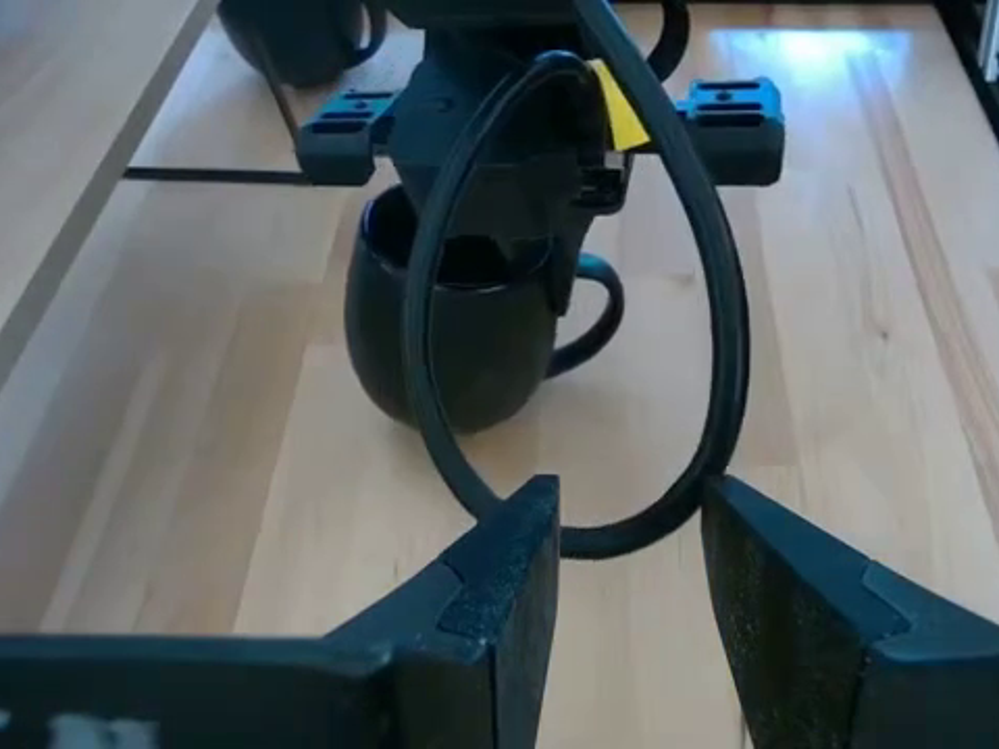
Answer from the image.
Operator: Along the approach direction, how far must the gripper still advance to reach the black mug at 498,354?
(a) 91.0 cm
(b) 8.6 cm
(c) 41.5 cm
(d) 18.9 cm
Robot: d
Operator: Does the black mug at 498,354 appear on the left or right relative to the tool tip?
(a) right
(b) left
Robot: b
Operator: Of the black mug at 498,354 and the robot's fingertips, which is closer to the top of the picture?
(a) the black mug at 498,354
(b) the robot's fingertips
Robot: a
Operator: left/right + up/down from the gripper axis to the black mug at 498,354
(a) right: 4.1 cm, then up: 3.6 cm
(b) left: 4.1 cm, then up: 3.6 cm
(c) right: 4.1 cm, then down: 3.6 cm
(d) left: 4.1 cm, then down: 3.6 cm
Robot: d
